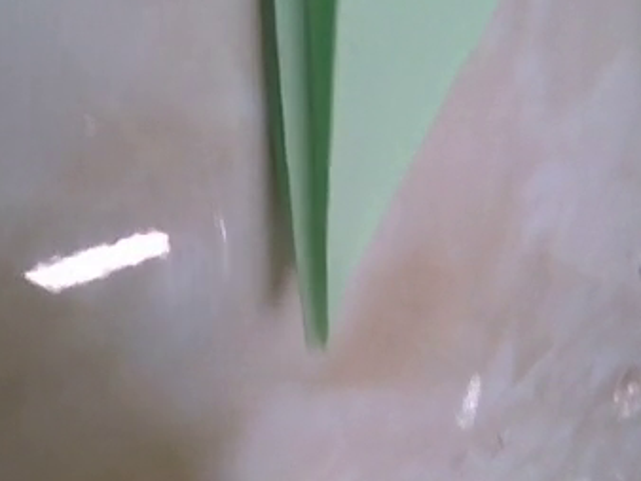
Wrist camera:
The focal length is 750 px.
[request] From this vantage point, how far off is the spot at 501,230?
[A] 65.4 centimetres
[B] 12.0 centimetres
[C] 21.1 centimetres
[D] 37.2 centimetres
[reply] B
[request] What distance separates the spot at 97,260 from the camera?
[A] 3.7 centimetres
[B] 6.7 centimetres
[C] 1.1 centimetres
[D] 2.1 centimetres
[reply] B
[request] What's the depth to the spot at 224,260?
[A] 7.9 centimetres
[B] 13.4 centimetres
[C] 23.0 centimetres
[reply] A
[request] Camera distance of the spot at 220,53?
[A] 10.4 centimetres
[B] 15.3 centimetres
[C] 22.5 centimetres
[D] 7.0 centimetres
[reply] D
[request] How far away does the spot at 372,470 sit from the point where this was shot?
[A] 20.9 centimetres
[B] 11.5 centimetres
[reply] B
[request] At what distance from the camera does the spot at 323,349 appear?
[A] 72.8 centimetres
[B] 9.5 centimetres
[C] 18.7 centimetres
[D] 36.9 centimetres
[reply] B
